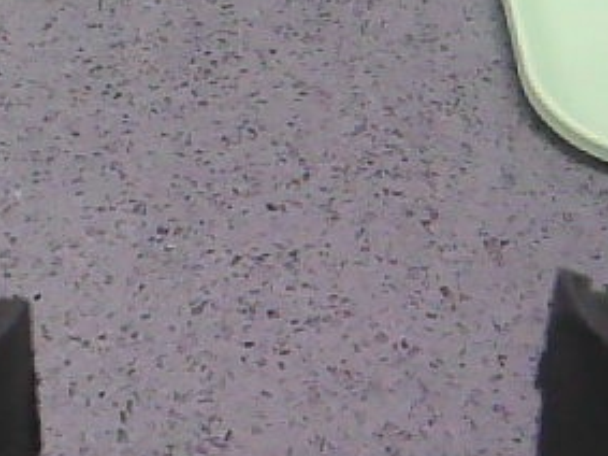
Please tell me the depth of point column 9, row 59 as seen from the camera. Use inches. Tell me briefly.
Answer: The camera is separated from point column 9, row 59 by 12.4 in.
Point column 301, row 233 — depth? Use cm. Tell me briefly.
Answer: Seen from the camera, point column 301, row 233 lies at a depth of 29.5 cm.
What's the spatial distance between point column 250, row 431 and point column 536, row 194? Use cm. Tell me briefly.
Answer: From point column 250, row 431 to point column 536, row 194 it is 11.5 cm.
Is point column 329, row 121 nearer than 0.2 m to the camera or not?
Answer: No
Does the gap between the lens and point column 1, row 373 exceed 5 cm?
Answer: Yes
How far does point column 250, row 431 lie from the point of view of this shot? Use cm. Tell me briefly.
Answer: The camera sees point column 250, row 431 at a depth of 26.1 cm.
